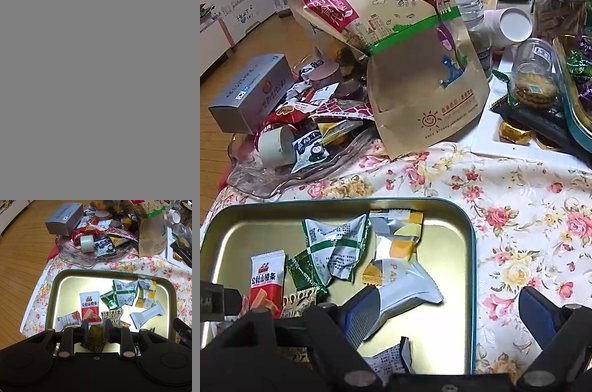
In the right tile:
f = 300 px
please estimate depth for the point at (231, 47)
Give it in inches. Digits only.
63.8
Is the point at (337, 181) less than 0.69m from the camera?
yes
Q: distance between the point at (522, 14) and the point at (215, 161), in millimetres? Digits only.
1038
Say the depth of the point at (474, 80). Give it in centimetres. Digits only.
32.2
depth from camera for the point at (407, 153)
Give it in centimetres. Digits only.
32.2
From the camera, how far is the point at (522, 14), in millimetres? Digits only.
326
